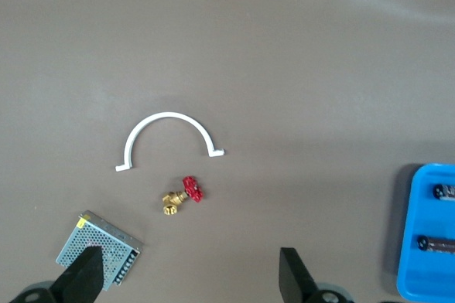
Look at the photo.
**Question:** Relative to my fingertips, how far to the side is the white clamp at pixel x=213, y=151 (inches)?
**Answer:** 0.6 to the right

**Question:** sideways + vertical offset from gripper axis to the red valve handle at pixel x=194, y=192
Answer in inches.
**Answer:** 0.7 to the left; 1.7 down

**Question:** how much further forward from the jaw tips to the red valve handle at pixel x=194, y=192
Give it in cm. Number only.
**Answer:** 36.5

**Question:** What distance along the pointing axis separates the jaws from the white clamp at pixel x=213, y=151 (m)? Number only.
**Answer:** 0.383

